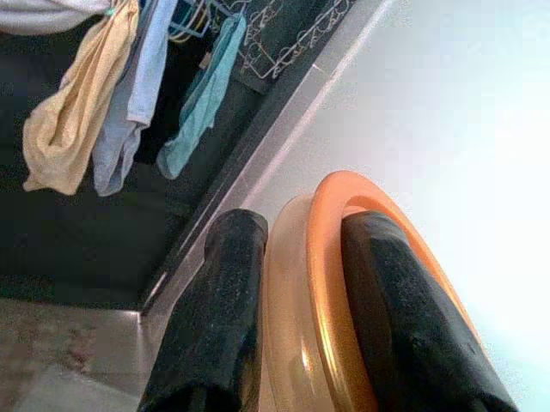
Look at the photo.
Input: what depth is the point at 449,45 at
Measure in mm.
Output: 576 millimeters
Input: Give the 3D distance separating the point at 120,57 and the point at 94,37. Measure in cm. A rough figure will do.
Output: 3 centimeters
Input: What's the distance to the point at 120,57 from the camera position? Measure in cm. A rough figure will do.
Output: 40 centimeters
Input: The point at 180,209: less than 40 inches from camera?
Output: yes
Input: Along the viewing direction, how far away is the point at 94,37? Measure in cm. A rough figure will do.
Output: 39 centimeters
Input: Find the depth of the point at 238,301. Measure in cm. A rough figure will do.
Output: 6 centimeters
